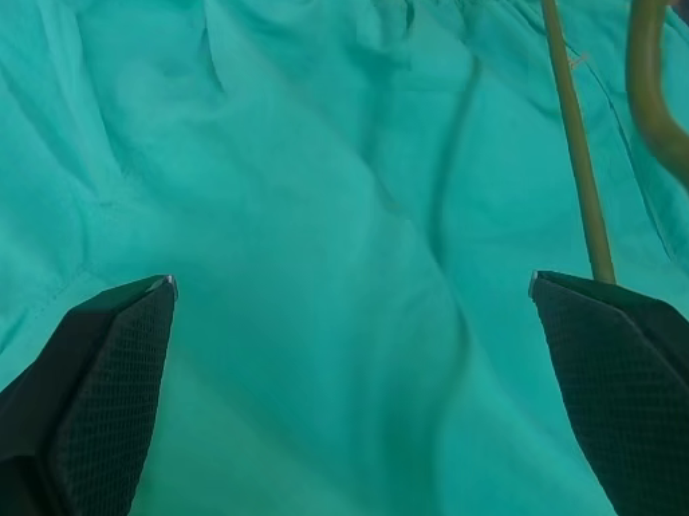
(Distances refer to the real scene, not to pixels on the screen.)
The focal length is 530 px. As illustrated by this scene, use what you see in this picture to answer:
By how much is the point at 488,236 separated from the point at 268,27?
0.12 metres

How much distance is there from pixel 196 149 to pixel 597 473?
14.8 centimetres

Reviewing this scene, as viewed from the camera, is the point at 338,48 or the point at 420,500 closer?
the point at 420,500

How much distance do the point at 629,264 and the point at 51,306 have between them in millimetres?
201

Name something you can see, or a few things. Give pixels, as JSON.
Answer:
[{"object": "wire", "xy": [569, 119]}]

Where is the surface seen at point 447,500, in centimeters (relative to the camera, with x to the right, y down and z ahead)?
(2.9, 7.0, 15.4)

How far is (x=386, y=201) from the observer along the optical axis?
0.574 ft

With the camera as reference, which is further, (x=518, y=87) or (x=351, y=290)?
(x=518, y=87)

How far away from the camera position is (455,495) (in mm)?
155

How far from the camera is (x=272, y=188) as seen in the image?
176mm

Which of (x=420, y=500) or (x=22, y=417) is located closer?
(x=22, y=417)

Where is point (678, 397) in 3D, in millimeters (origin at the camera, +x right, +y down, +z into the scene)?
(41, 17, 67)

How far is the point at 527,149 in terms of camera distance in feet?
0.70

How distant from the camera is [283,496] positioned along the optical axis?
5.90 inches

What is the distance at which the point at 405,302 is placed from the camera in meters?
0.17

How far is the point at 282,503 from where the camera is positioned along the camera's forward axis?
0.489 feet

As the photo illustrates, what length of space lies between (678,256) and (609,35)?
98 mm

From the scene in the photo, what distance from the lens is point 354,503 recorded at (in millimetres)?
151
